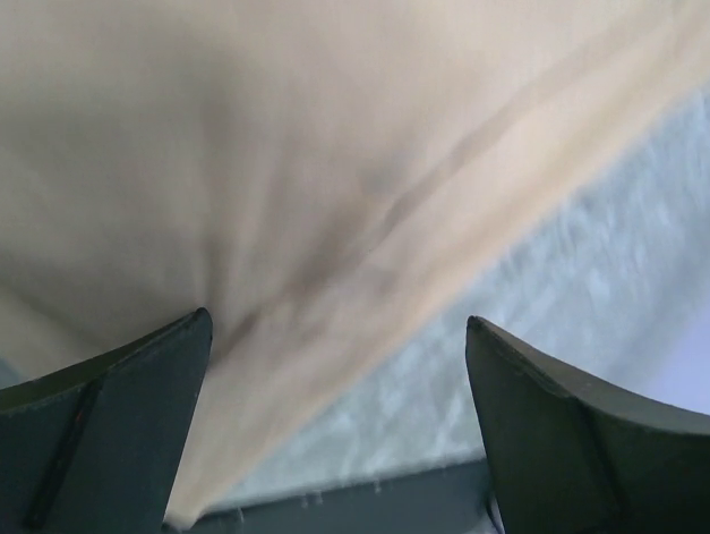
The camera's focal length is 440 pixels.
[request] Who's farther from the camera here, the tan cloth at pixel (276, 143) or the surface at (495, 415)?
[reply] The tan cloth at pixel (276, 143).
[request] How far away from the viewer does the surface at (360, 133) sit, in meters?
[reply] 0.157 m.
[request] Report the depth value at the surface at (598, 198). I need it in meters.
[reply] 0.285 m.
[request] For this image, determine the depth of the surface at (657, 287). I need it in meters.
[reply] 0.456 m.
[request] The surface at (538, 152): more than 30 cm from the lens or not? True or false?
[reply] False.
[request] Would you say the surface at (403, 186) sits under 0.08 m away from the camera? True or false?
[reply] False.
